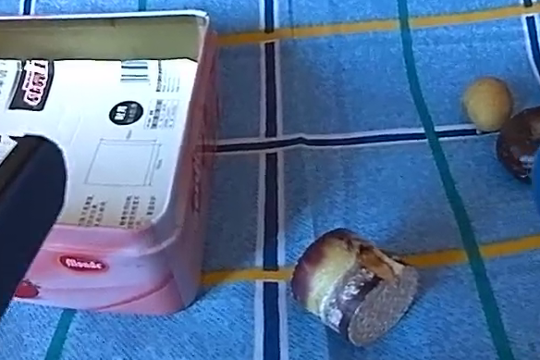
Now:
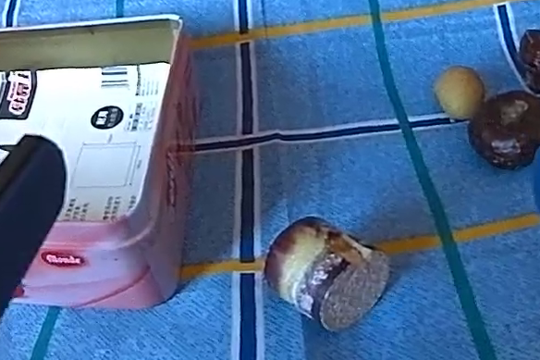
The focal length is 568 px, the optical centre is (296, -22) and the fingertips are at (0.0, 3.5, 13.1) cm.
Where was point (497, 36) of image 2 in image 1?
[524, 48]
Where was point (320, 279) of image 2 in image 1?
[351, 295]
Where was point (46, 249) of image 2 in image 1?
[63, 252]
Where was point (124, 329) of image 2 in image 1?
[141, 336]
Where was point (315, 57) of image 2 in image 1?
[342, 61]
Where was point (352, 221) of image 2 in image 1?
[378, 232]
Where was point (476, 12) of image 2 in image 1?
[505, 22]
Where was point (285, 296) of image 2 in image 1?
[311, 309]
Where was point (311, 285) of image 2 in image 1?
[341, 300]
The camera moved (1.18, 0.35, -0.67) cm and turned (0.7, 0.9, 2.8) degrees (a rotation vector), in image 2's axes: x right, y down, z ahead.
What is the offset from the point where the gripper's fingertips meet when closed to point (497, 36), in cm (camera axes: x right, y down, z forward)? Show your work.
In image 1: (524, 48)
Lens distortion: too large to triangulate
Depth by eye ~ 32.4 cm
Right of the camera ~ 12.0 cm
Down from the camera ~ 3.5 cm
From the fingertips = (right, down, depth) - fingertips = (12.0, 3.5, 32.4) - (0.0, 3.5, 13.1) = (12.0, 0.0, 19.3) cm
Would closing now pinch that exact spot? no
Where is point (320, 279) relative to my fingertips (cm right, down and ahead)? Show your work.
In image 1: (351, 295)
Lens distortion: too large to triangulate
Depth by eye ~ 16.3 cm
Right of the camera ~ 0.7 cm
Down from the camera ~ 9.6 cm
From the fingertips = (right, down, depth) - fingertips = (0.7, 9.6, 16.3) - (0.0, 3.5, 13.1) = (0.7, 6.1, 3.2) cm
Would closing now pinch that exact spot? no
